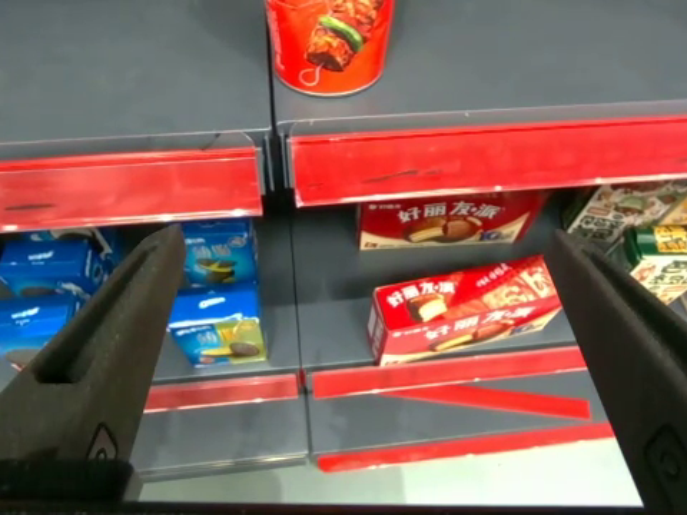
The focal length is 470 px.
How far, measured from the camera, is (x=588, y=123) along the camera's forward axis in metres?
0.275

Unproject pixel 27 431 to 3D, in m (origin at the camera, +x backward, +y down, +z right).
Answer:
(-0.066, 0.025, -0.045)

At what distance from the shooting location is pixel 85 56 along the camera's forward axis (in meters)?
0.282

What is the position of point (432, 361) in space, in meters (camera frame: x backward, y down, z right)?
(-0.637, 0.141, 0.122)

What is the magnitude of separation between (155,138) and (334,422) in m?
0.756

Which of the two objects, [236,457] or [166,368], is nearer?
[166,368]

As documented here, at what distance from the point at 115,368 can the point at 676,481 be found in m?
0.097

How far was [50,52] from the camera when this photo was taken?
0.928 feet

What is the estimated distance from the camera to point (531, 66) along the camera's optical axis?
0.287m

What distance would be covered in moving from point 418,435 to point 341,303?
0.382m

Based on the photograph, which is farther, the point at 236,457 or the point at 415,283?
the point at 236,457

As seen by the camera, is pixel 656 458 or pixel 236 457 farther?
pixel 236 457

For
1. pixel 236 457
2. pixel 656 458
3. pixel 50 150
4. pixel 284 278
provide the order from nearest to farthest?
pixel 656 458
pixel 50 150
pixel 284 278
pixel 236 457

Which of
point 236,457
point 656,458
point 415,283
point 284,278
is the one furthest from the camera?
point 236,457

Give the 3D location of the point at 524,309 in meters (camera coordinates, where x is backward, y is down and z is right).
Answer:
(-0.570, 0.064, 0.220)

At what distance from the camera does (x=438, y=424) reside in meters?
0.903

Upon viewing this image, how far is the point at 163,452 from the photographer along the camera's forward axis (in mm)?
900

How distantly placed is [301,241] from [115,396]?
64.8 centimetres

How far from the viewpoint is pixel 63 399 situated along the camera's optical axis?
0.071m

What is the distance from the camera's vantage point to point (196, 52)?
0.286 m

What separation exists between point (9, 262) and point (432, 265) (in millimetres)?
554

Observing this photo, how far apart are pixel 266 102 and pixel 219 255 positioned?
0.340m

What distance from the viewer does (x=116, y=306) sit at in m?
0.091
